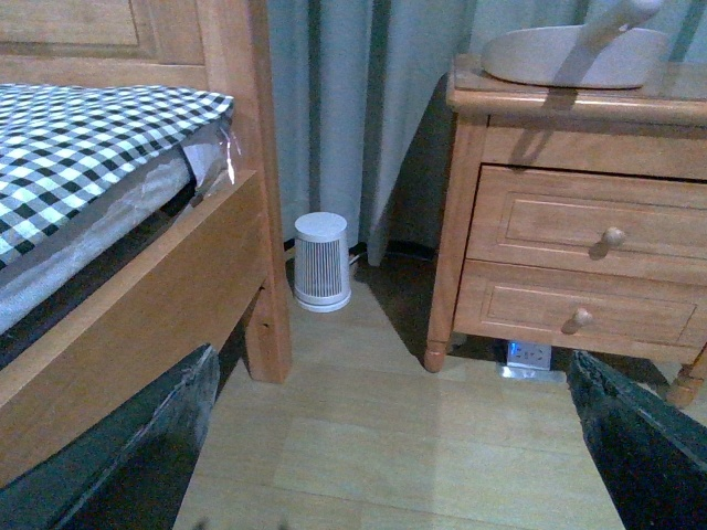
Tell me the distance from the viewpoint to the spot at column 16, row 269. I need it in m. 0.258 m
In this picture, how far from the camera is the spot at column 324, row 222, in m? 0.934 m
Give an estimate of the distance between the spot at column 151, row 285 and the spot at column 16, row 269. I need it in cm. 9.0 cm
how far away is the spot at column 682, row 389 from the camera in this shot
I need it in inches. 25.8 in
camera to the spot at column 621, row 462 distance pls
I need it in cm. 8.3 cm
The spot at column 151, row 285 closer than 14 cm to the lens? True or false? false
